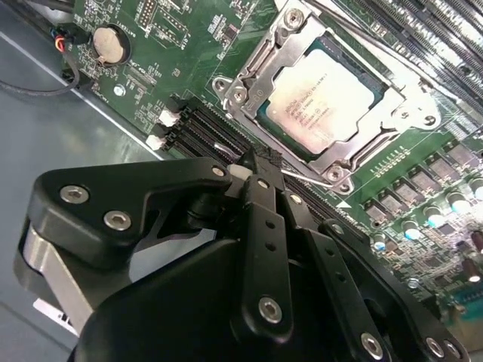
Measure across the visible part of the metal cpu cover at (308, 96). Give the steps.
True size ≈ 8.3 cm
Edge pixels: (255, 49), (374, 154)
Size in the image = √((374 - 255)² + (154 - 49)²) = 159 px
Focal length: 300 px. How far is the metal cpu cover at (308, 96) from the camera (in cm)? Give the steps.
Distance = focal length · true size / size in the image = 300 · 8.3 / 159 = 15.7 cm
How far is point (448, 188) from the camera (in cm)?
15.9
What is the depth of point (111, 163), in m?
0.177
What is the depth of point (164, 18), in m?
0.160
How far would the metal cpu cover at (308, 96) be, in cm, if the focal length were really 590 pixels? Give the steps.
Distance = focal length · true size / size in the image = 590 · 8.3 / 159 = 30.8 cm
